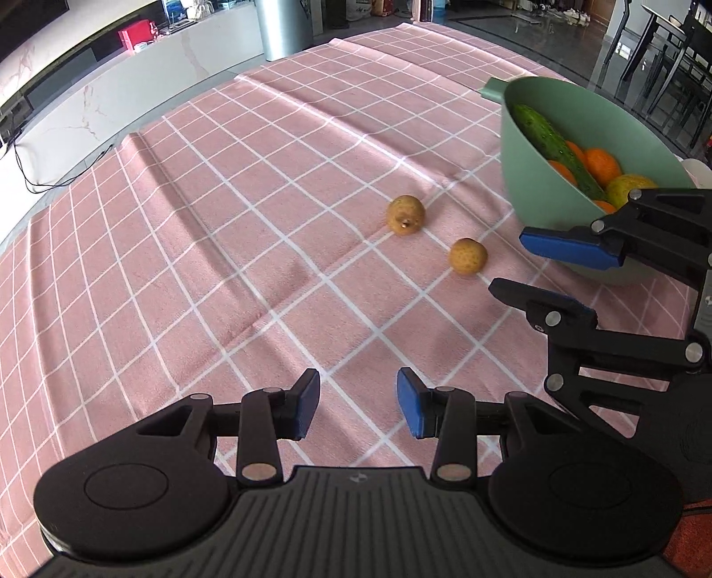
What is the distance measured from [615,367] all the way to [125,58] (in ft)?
5.534

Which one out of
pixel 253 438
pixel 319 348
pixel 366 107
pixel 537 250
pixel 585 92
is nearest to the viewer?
pixel 253 438

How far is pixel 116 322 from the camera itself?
19.8cm

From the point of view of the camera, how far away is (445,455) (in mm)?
67

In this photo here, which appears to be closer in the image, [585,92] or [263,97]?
[585,92]

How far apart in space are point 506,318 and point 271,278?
0.153 metres

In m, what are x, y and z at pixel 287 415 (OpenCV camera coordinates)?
(-0.022, 0.038, 0.101)

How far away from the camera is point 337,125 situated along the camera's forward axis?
28.7cm

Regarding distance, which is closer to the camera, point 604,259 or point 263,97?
point 604,259

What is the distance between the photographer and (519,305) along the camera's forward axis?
0.146 meters

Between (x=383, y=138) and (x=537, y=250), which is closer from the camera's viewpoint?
(x=537, y=250)

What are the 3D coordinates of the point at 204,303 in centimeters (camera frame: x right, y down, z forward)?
(-10.0, 0.4, 20.3)

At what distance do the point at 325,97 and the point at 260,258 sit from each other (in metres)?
0.223

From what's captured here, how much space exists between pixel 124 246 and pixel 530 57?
86.06 inches

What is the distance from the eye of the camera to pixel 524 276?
0.208m

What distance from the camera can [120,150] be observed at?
0.304m

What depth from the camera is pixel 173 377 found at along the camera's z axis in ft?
0.590

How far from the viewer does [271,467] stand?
6.2 cm

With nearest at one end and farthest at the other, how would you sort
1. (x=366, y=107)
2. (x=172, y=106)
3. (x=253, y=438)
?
1. (x=253, y=438)
2. (x=366, y=107)
3. (x=172, y=106)

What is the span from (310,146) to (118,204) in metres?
0.199

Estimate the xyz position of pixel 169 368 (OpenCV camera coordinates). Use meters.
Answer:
(-0.118, 0.045, 0.182)

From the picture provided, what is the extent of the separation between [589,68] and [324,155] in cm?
258.4

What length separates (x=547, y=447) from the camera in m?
0.060
